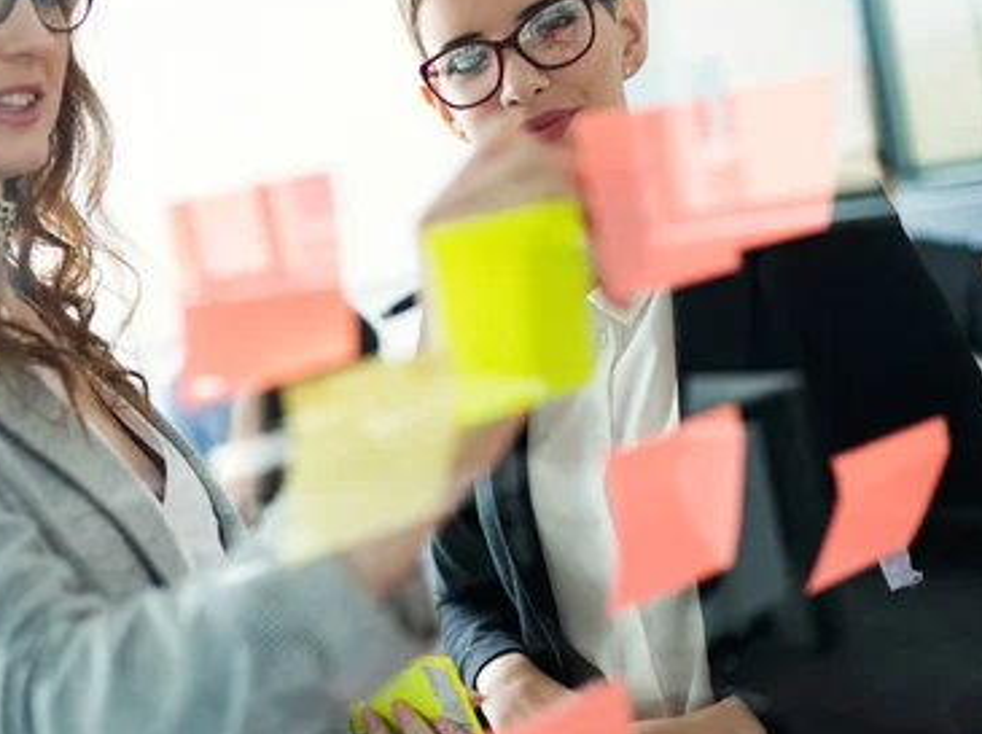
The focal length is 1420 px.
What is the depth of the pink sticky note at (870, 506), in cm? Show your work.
Opposite edges: (944, 420), (809, 592)
True size ≈ 16.3 cm
Apparent size = √((944 − 809)² + (592 − 420)²) = 219 px
Distance = focal length × true size / apparent size = 1420 × 16.3 / 219 = 105.7 cm
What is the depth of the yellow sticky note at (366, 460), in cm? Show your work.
Opposite edges: (366, 362), (366, 543)
True size ≈ 9.2 cm
Apparent size = 543 − 362 = 181 px
Distance = focal length × true size / apparent size = 1420 × 9.2 / 181 = 72.2 cm
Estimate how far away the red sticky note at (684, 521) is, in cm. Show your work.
Opposite edges: (736, 407), (612, 609)
True size ≈ 15.7 cm
Apparent size = √((736 − 612)² + (609 − 407)²) = 237 px
Distance = focal length × true size / apparent size = 1420 × 15.7 / 237 = 94.1 cm
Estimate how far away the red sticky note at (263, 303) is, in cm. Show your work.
Opposite edges: (239, 187), (272, 388)
True size ≈ 10.6 cm
Apparent size = √((272 − 239)² + (388 − 187)²) = 204 px
Distance = focal length × true size / apparent size = 1420 × 10.6 / 204 = 73.8 cm
